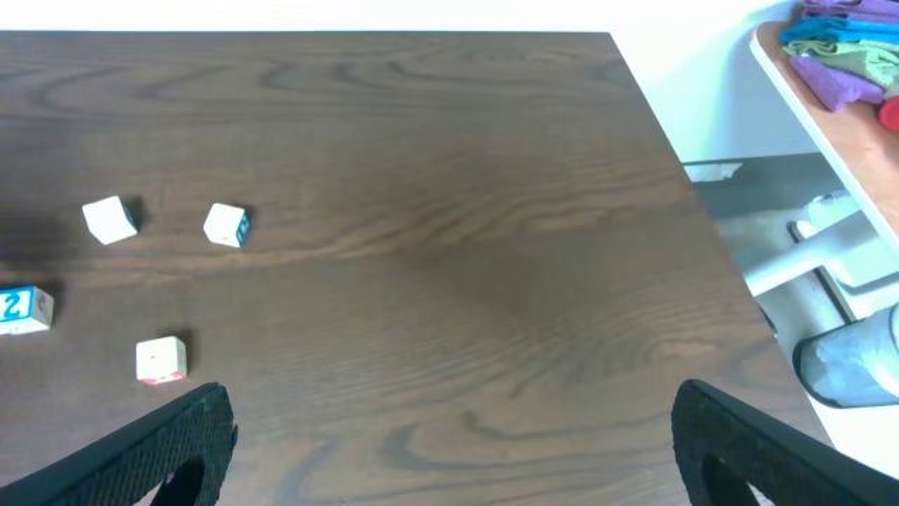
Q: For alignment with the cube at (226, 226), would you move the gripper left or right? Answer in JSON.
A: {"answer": "left"}
